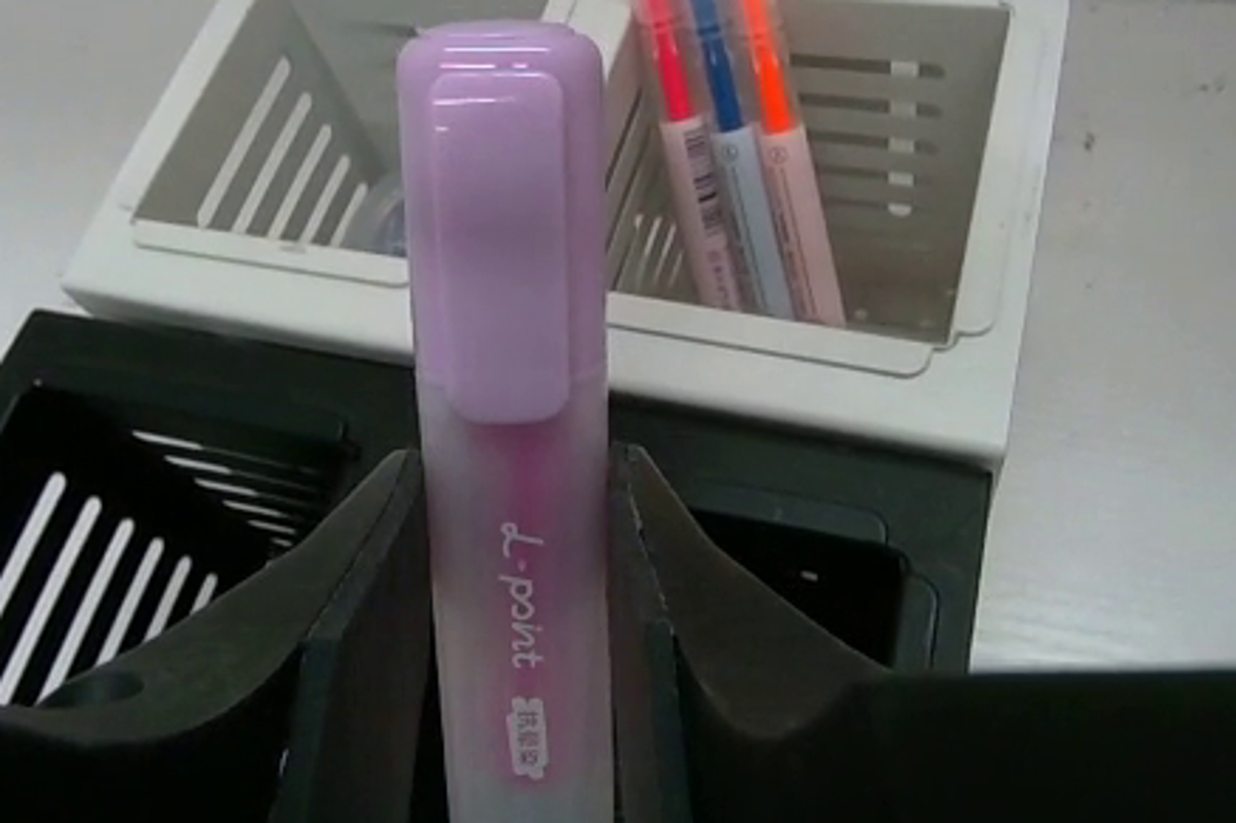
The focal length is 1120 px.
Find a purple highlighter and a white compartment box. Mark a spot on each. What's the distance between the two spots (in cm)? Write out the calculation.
Purple highlighter: pixel (504, 125), depth ≈ 12.6 cm
White compartment box: pixel (926, 52), depth ≈ 22.5 cm
Gap in the image plane ≈ 8.7 cm
Depth gap = 22.5 - 12.6 = 9.9 cm
Distance = √(gap in the image plane² + depth gap²) = √(8.7² + 9.9²) = 13.2 cm
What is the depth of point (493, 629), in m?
0.145
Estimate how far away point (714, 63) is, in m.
0.231
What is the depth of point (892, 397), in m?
0.176
